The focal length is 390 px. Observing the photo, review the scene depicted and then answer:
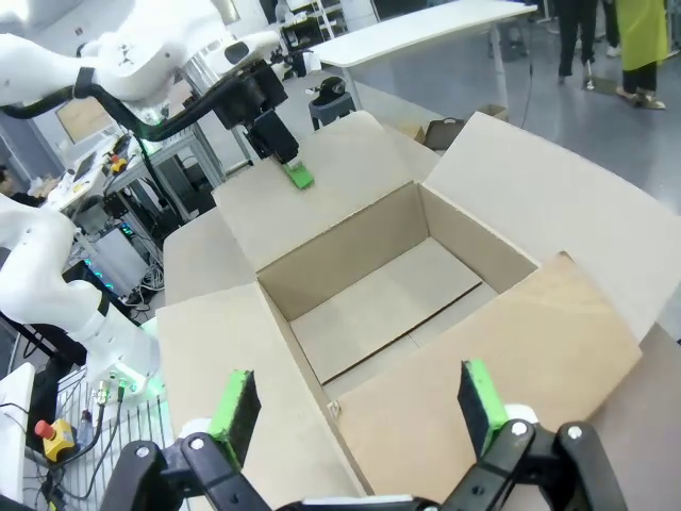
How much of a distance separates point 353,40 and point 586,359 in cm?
175.4

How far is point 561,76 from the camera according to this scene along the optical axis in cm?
237.1

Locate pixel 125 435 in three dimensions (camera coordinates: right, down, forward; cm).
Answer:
(-44.5, 35.4, 65.3)

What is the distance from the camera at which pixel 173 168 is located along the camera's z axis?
6.787 ft

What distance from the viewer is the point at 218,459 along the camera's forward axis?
8.9cm

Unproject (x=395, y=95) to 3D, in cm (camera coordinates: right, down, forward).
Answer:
(45.9, -142.9, 303.3)

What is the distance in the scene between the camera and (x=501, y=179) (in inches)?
16.06

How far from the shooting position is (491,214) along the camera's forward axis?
16.09 inches

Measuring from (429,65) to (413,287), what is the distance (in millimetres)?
3561

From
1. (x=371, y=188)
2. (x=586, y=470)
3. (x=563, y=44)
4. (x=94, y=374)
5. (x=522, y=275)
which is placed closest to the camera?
(x=586, y=470)

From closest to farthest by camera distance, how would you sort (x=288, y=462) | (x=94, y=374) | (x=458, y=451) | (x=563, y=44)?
(x=458, y=451) < (x=288, y=462) < (x=94, y=374) < (x=563, y=44)

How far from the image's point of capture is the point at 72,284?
58.6 cm

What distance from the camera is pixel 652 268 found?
26.2cm

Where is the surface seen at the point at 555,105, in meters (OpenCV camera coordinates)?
(1.471, -1.083, 2.200)

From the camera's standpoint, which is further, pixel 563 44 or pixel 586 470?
pixel 563 44

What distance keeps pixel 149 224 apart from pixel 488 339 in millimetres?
2249

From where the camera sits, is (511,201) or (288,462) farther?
(511,201)

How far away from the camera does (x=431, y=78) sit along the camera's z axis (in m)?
3.125

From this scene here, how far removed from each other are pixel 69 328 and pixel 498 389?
2.271ft

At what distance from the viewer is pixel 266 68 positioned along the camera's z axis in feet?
1.371

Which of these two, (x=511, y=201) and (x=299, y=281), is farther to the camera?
(x=299, y=281)

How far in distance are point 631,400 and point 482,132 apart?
362mm

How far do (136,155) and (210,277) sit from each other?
1.504 metres
